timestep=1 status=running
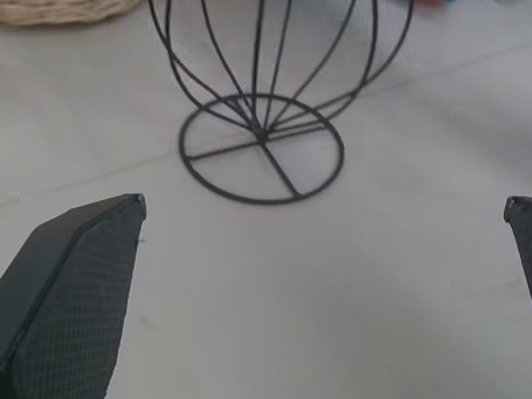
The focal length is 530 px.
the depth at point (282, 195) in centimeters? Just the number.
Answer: 36.5
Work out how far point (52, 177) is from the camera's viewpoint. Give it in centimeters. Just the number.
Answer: 35.8
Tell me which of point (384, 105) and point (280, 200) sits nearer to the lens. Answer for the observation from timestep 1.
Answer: point (280, 200)
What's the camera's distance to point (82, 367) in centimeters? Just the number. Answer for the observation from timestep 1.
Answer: 7.4
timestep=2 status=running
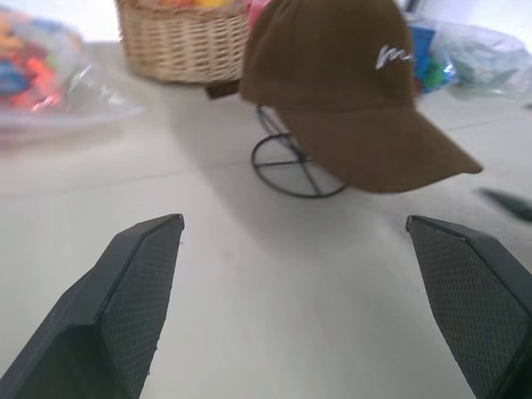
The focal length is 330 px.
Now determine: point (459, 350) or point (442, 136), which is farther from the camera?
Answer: point (442, 136)
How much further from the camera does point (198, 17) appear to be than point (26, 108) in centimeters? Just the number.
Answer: 10.6
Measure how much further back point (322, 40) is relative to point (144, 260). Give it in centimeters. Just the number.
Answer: 20.7
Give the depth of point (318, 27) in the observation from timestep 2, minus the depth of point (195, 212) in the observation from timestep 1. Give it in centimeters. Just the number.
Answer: -7.0
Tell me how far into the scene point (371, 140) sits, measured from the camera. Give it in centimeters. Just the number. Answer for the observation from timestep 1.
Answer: 41.1
